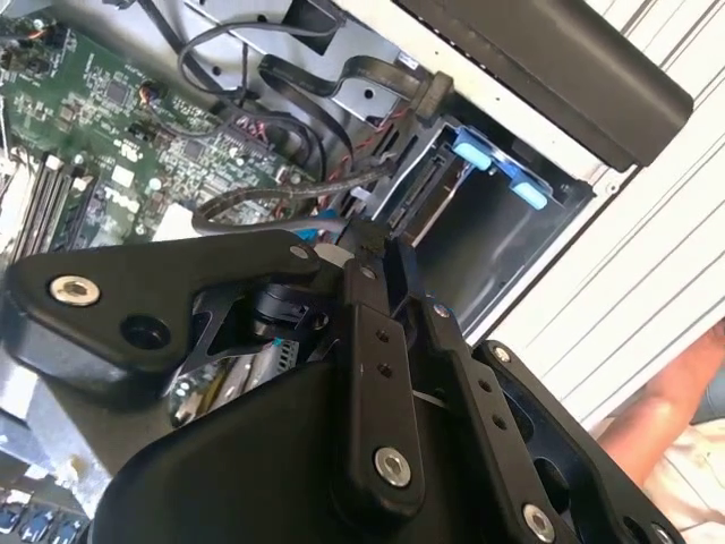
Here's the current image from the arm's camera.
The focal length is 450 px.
Q: how about the surface at <238, 99>, is it farther than 5 inches from the camera
Return a boolean.
A: True
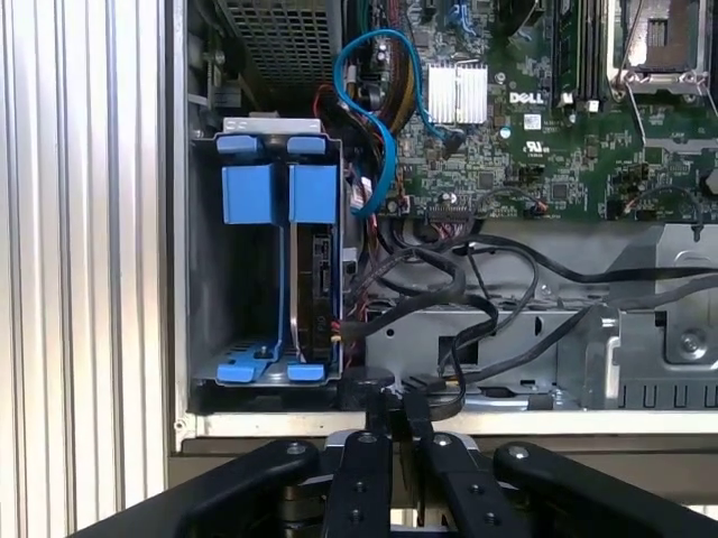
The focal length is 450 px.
Q: how about the surface at <618, 489>, is it farther than 2 inches from the camera
Return a boolean.
A: True
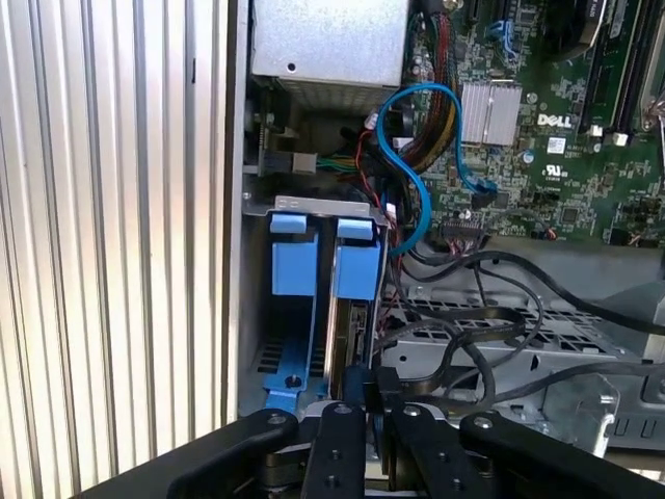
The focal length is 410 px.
Q: how about the surface at <83, 80>, is it farther than 23 inches from the camera
Return a boolean.
A: False
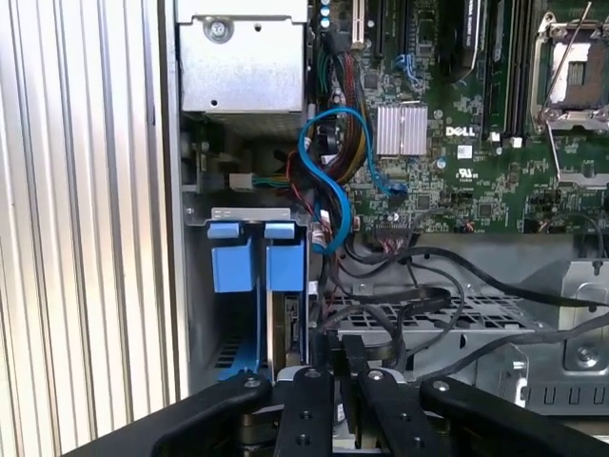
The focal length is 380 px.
Q: how about the surface at <345, 388>, is it farther than 10 inches from the camera
Return a boolean.
A: False
